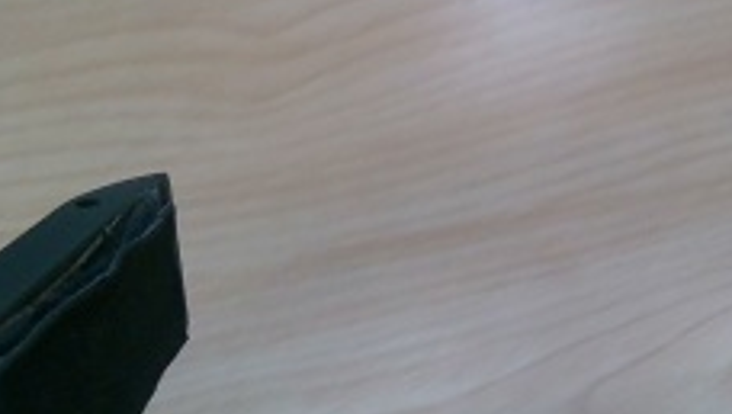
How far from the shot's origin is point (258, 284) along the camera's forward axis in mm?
153

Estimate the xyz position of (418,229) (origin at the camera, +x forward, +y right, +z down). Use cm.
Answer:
(15.3, 1.2, 0.5)

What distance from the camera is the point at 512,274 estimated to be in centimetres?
14.4

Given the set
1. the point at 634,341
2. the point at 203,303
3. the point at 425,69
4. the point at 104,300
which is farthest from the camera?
the point at 425,69

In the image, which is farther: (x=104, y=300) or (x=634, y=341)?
(x=634, y=341)

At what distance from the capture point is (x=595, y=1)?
0.605 ft

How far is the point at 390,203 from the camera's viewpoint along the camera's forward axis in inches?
6.24

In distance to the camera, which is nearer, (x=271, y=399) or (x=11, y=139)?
(x=271, y=399)

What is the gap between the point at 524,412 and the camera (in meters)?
0.128

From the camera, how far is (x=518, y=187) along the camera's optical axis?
155 millimetres

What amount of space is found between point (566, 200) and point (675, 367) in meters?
0.042

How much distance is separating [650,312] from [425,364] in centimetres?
4.6

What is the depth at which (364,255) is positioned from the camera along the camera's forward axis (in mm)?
152

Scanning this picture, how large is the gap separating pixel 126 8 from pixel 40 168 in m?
0.059

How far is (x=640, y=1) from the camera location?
0.182 m

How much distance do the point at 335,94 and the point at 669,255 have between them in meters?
0.090

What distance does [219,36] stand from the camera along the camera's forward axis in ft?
0.650

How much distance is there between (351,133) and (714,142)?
3.38 inches

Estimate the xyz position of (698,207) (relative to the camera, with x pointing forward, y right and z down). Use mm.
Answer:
(145, 73, 0)

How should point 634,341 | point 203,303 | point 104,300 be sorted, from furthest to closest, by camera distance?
point 203,303 → point 634,341 → point 104,300

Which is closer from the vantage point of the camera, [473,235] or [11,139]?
[473,235]

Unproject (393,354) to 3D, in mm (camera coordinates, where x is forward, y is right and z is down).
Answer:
(139, 6, 29)
